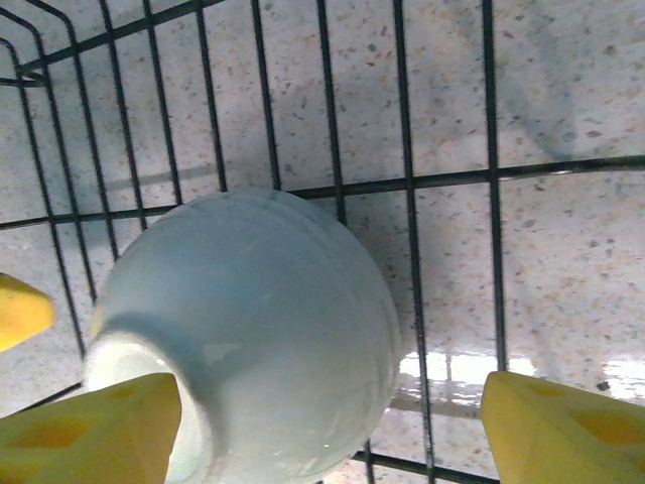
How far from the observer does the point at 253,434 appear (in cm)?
10.2

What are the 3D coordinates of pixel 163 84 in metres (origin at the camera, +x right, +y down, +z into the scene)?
(-0.080, -0.081, 0.196)

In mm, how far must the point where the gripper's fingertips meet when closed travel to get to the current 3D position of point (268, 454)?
29

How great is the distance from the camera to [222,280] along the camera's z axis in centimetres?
10.7

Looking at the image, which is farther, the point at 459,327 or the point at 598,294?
the point at 459,327

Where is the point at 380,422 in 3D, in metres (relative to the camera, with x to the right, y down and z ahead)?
(0.026, 0.082, 0.181)

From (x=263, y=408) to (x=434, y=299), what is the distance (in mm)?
86

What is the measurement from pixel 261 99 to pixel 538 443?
6.28 inches

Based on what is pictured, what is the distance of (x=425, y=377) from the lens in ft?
0.548

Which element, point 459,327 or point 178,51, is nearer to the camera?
point 459,327

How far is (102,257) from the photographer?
24.3 centimetres

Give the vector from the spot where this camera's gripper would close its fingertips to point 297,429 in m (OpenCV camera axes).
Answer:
(-0.008, 0.015, 0.014)

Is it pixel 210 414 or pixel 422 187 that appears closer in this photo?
pixel 210 414

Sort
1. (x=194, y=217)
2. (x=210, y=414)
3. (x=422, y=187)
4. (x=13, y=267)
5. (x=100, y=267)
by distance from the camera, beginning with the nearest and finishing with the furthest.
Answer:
(x=210, y=414) → (x=194, y=217) → (x=422, y=187) → (x=100, y=267) → (x=13, y=267)

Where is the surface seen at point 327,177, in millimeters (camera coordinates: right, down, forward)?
(1, -29, 169)

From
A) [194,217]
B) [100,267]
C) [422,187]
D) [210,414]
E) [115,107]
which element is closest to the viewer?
[210,414]

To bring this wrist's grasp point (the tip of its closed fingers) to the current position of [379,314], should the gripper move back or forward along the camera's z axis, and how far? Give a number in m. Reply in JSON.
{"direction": "forward", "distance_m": 0.038}

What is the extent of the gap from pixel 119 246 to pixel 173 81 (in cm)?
10.3

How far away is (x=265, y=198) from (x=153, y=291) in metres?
0.046

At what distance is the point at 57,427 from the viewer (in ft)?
0.233

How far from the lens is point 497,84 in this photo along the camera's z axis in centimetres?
13.5

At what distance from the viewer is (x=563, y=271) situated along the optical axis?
137 millimetres

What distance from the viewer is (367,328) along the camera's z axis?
123 mm

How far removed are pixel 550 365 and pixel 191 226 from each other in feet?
0.447

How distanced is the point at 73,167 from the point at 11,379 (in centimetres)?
20.9

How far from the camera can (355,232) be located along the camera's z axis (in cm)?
16.8

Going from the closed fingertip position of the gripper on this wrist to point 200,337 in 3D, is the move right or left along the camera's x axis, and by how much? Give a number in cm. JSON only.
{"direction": "left", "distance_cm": 3.3}
